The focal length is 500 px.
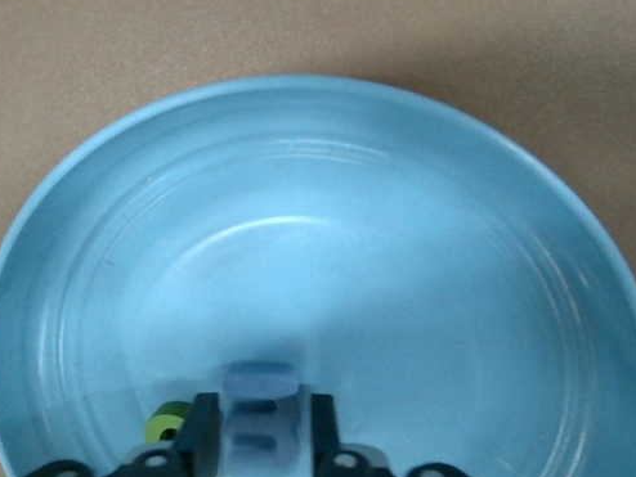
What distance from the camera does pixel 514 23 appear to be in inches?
5.47

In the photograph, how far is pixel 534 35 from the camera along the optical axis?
139mm

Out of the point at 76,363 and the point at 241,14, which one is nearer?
the point at 241,14

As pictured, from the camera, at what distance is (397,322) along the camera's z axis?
15.8 cm

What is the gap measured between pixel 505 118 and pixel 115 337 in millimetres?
142

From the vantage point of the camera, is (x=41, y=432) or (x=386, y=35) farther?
(x=41, y=432)

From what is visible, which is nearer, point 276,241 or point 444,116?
point 444,116

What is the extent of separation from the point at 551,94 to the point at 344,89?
0.063 metres

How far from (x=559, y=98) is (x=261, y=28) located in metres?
0.086

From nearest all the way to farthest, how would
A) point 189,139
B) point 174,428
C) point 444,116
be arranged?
point 444,116
point 189,139
point 174,428

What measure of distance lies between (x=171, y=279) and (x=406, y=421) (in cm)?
9.1

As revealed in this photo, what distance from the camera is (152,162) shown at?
144 mm

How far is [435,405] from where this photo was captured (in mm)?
164

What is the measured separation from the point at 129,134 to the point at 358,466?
0.331 feet

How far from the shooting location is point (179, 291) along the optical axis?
0.531 feet

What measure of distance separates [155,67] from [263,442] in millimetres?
119

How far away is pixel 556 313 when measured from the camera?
14.6 cm

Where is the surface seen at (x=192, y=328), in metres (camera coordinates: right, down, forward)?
(-0.042, 0.030, 0.165)

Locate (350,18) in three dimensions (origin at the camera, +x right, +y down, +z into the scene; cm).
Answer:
(0.9, -6.2, 14.2)

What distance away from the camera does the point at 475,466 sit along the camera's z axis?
0.550 feet

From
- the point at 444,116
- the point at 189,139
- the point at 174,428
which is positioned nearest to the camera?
the point at 444,116

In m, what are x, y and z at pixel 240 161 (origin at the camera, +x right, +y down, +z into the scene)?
(-0.023, -0.023, 0.147)

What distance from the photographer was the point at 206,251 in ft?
0.518
